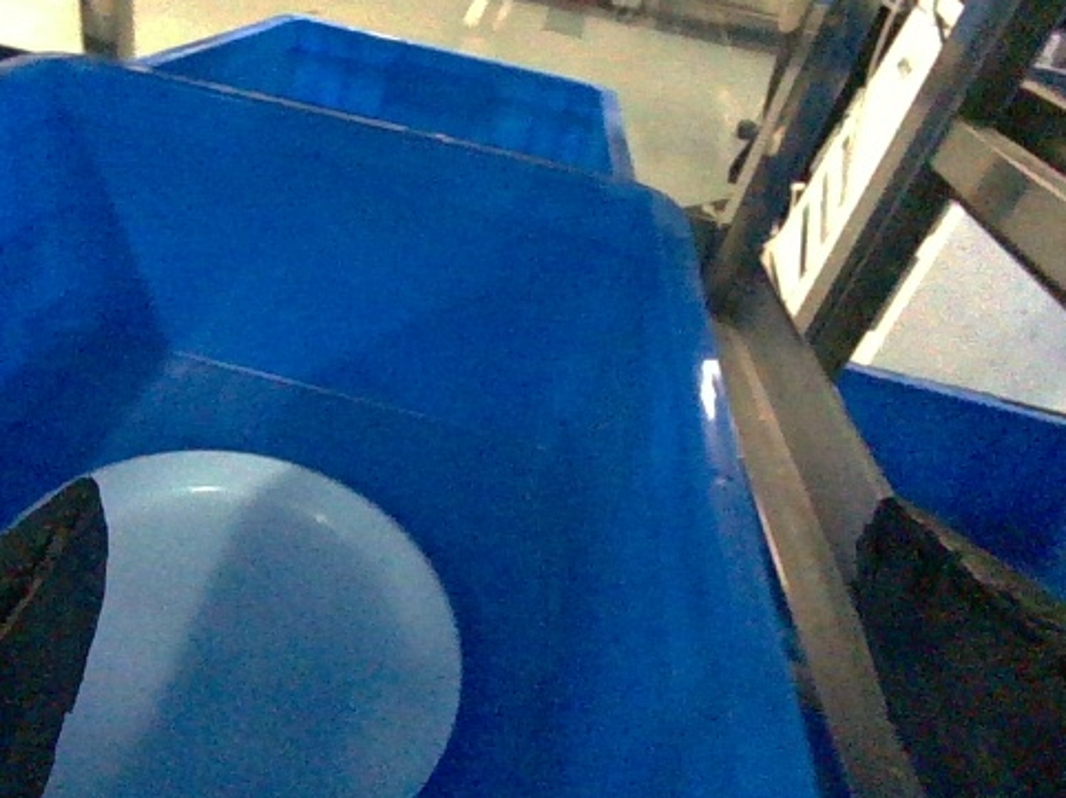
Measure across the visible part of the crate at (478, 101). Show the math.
Real size ≈ 33.8 cm
Edge pixels: (211, 40), (625, 135)
Apparent size = √((625 − 211)² + (135 − 40)²) = 425 px
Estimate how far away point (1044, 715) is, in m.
0.075
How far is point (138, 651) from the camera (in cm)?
35.2
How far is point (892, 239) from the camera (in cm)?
78.8
